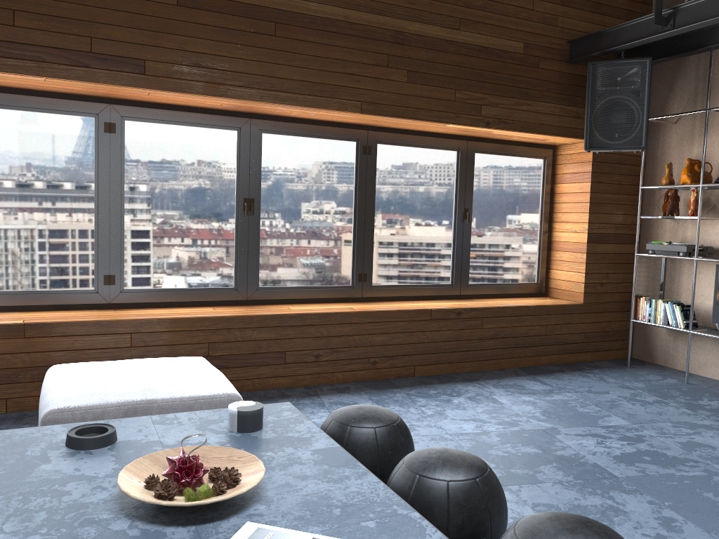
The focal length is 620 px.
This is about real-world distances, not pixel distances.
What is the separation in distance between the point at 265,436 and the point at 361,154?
10.5 ft

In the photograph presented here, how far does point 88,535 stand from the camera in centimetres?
149

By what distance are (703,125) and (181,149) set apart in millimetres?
4209

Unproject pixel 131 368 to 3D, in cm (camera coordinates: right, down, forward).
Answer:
(-109, 48, 297)

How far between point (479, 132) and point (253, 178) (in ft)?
6.25

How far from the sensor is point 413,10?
456 cm

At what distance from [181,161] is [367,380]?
209cm

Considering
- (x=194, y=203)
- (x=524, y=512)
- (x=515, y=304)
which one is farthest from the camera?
(x=515, y=304)

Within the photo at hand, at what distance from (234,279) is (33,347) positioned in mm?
1430

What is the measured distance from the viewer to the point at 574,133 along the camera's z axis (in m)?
5.31

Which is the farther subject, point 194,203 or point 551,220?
point 551,220

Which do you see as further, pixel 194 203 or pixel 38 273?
pixel 194 203

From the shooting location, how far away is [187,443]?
2100 millimetres

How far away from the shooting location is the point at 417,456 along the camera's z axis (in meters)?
2.00

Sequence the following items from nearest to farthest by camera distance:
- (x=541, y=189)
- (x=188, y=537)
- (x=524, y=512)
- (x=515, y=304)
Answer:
(x=188, y=537) → (x=524, y=512) → (x=515, y=304) → (x=541, y=189)

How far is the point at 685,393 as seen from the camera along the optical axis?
4623 millimetres

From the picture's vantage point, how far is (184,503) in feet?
5.05

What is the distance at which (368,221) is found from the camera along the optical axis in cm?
505

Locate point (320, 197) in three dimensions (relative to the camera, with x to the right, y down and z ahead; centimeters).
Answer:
(-31, -55, 488)

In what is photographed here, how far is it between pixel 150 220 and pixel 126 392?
6.59 ft

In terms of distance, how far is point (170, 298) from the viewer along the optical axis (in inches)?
175

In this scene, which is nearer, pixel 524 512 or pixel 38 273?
pixel 524 512

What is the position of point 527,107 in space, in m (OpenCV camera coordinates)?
(1.37, -1.31, 5.07)
